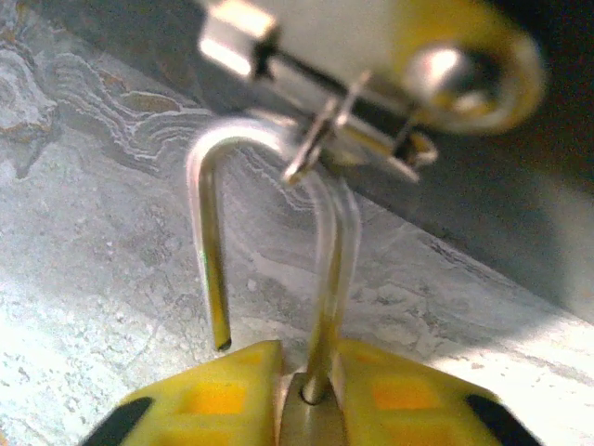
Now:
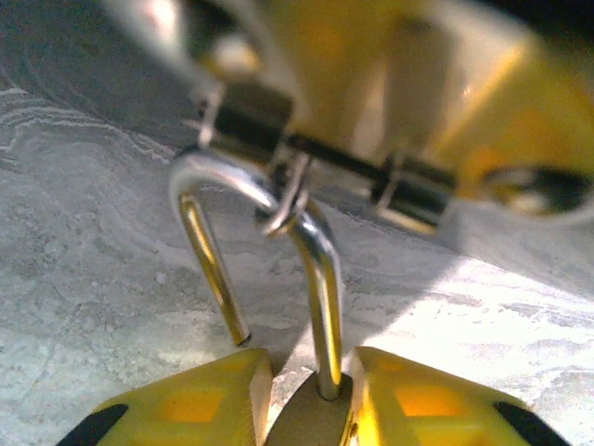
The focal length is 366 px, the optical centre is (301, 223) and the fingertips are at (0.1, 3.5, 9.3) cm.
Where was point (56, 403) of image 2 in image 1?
[150, 376]
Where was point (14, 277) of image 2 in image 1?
[139, 262]
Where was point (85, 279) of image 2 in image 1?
[191, 274]
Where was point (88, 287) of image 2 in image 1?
[191, 281]
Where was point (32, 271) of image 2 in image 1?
[152, 260]
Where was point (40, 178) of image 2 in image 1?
[172, 184]
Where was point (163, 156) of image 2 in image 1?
[271, 176]
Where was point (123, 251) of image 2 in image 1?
[225, 255]
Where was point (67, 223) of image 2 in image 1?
[185, 223]
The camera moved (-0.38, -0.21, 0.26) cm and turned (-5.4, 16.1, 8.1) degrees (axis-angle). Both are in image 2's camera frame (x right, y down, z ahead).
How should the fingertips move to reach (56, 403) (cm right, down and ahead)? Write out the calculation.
Same point in image 1: (150, 376)
Lens distortion: small
Without the rotation = (150, 376) rotated by (5.4, -16.1, -8.1) degrees = (46, 388)
Parallax in y = 388 − 403 = -15 px
Pixels from centre = 388 − 223 = 165 px
Depth = (focal length × move down − pixels from centre × move ahead) / parallax = (366 × (-0.21) − 165 × 0.26) / (-15) = (-76.86 − 42.9) / (-15) = -119.76 / (-15) = 8.0 cm
Right of the camera ≈ -5.5 cm
Down from the camera ≈ 4.0 cm
From the fingertips = (right, down, depth) − fingertips = (-5.5, 4.0, 8.0) − (0.1, 3.5, 9.3) = (-5.6, 0.5, -1.3) cm
Between the fingers? no
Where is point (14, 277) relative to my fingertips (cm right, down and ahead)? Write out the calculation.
Same point in image 1: (139, 262)
Lens distortion: small
Without the rotation = (139, 262) rotated by (5.4, -16.1, -8.1) degrees = (4, 266)
Parallax in y = 266 − 277 = -11 px
Pixels from centre = 266 − 223 = 43 px
Depth = (focal length × move down − pixels from centre × move ahead) / parallax = (366 × (-0.21) − 43 × 0.26) / (-11) = (-76.86 − 11.18) / (-11) = -88.04 / (-11) = 8.0 cm
Right of the camera = (x − centre x) × depth / focal length = (14 − 301) × 8.0 / 366 = -6.3 cm
Down from the camera = (y − centre y) × depth / focal length = (277 − 223) × 8.0 / 366 = 1.2 cm
From the fingertips = (right, down, depth) − fingertips = (-6.3, 1.2, 8.0) − (0.1, 3.5, 9.3) = (-6.4, -2.3, -1.3) cm
Between the fingers? no
